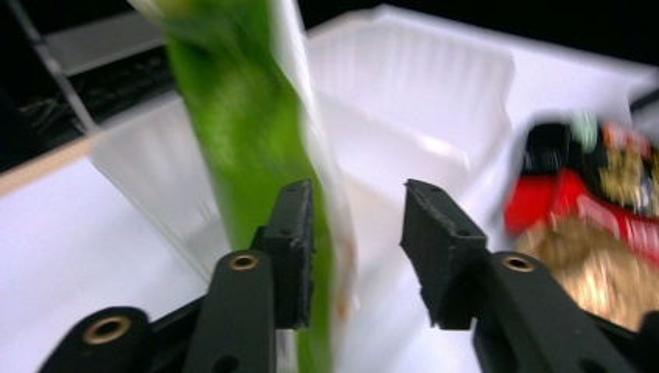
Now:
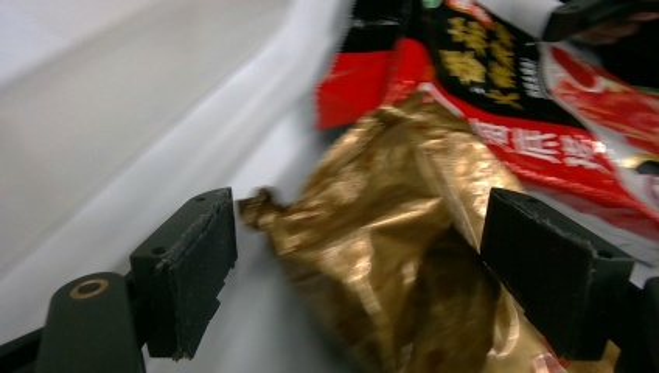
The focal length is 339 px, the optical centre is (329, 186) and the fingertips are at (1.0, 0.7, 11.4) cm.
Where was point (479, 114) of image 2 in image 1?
[629, 214]
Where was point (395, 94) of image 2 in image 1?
[557, 208]
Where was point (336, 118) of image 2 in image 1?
[517, 223]
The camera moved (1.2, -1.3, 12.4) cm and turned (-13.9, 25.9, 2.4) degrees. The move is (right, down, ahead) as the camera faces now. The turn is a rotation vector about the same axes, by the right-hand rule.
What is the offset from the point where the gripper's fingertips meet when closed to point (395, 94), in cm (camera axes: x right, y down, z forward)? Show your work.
Same point in image 1: (557, 208)
Lens distortion: small
Corrected for the turn = (557, 208) rotated by (13.9, -25.9, -2.4) degrees = (377, 122)
Shift in y = 122 - 94 = 28 px
Pixels from centre = 122 - 186 = -64 px
Depth = (focal length * move down - pixels from centre * move ahead) / shift = (339 * (-1.3) - (-64) * 12.4) / 28 = (-440.7 - (-793.6)) / 28 = 352.9 / 28 = 12.6 cm
Right of the camera = (x - centre x) * depth / focal length = (395 - 329) * 12.6 / 339 = 2.5 cm
Down from the camera = (y - centre y) * depth / focal length = (94 - 186) * 12.6 / 339 = -3.4 cm
From the fingertips = (right, down, depth) - fingertips = (2.5, -3.4, 12.6) - (1.0, 0.7, 11.4) = (1.5, -4.1, 1.2) cm
Between the fingers? no
